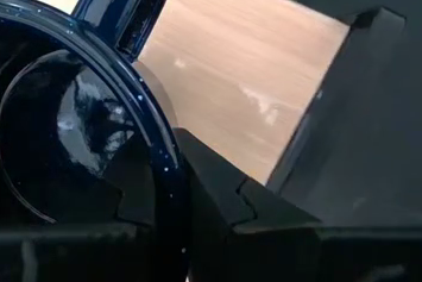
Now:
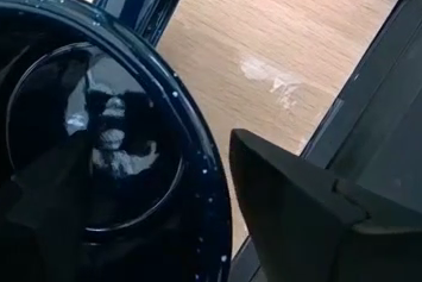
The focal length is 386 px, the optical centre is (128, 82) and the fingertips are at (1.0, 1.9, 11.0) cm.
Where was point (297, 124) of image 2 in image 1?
[274, 137]
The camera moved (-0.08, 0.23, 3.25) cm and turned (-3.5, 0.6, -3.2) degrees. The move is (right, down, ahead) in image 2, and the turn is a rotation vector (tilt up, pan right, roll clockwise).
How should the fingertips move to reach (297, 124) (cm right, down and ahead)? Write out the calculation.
Match in image 1: (274, 137)
Lens distortion: small
With the camera's turn undone = (274, 137) rotated by (3.5, -0.6, 3.2) degrees = (266, 121)
Parallax in x = 266 - 297 = -31 px
Pixels from centre = 266 - 128 = 138 px
Depth = (focal length · move right - pixels from centre · move ahead) / parallax = (386 · (-0.08) - 138 · 3.25) / (-31) = (-30.88 - 448.5) / (-31) = -479.38 / (-31) = 15.5 cm
Right of the camera = (x - centre x) · depth / focal length = (297 - 128) · 15.5 / 386 = 6.8 cm
Down from the camera = (y - centre y) · depth / focal length = (124 - 82) · 15.5 / 386 = 1.7 cm
From the fingertips = (right, down, depth) - fingertips = (6.8, 1.7, 15.5) - (1.0, 1.9, 11.0) = (5.8, -0.2, 4.5) cm
Between the fingers? no
